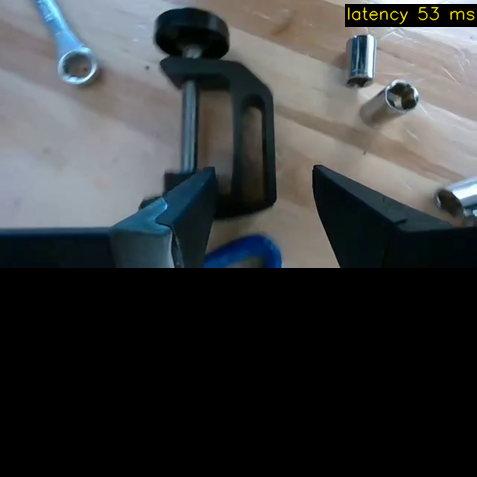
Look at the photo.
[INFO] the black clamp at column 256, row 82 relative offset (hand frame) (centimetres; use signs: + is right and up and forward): (+0, +4, +2)
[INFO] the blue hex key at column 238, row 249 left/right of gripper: left
